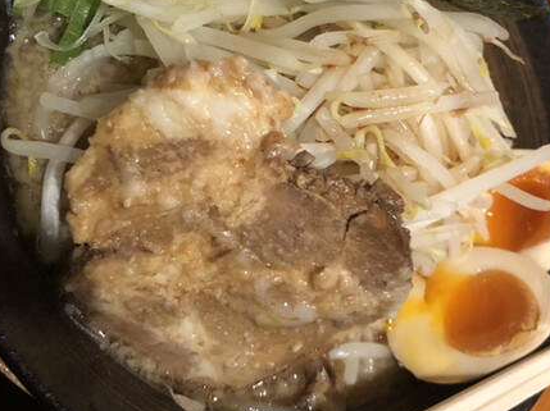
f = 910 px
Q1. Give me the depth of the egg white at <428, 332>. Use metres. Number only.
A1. 0.295

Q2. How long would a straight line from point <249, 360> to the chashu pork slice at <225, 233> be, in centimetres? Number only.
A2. 4.4

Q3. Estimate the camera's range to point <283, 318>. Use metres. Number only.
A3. 0.259

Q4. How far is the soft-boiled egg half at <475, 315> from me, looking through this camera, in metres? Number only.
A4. 0.301

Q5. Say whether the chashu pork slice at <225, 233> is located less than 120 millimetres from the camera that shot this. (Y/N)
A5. N.

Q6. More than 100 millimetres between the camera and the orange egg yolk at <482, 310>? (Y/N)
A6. Y.

